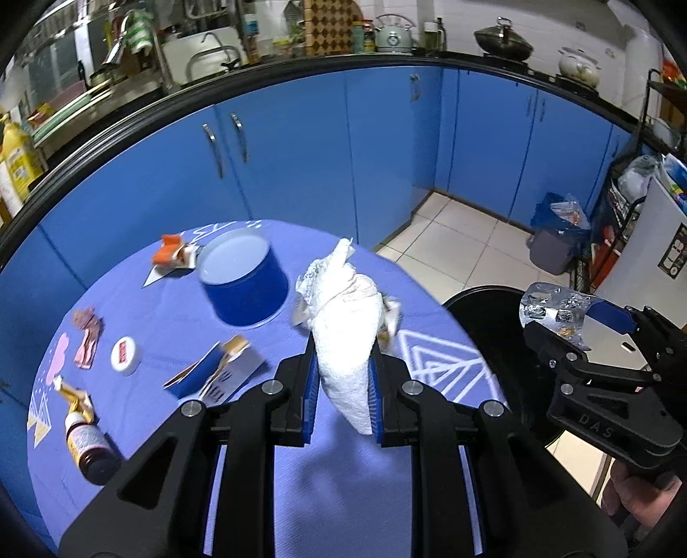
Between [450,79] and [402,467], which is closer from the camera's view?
[402,467]

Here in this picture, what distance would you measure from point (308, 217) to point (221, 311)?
53.3 cm

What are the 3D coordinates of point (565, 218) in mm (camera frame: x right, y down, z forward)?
(897, -234, 767)

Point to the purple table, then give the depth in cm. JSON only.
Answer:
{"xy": [301, 485], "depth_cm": 13.1}

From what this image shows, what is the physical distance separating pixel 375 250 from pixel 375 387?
107.5 cm

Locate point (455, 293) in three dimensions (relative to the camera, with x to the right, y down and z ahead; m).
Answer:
(0.432, 0.064, 0.947)

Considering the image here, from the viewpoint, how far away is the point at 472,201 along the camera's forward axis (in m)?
1.275

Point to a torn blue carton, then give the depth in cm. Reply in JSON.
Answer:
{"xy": [215, 374], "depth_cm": 16.0}

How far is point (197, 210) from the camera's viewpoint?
0.438 m

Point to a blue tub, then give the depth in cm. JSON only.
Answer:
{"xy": [243, 281], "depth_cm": 19.2}

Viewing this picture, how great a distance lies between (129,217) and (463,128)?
4.344ft

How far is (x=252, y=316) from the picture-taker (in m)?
0.216

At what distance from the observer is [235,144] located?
0.437 m

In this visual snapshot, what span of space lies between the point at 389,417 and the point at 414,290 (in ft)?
0.574

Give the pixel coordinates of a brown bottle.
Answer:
(88, 447)

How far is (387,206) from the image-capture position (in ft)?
3.373

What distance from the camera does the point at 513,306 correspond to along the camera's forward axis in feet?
1.015

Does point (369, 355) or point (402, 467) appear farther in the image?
point (402, 467)

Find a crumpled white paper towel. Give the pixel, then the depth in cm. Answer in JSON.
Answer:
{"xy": [346, 326], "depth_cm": 10.0}

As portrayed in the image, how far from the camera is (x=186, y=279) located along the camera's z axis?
0.267m

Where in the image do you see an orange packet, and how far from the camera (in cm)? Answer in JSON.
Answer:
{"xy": [172, 256], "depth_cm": 25.3}

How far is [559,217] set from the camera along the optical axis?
30.81 inches
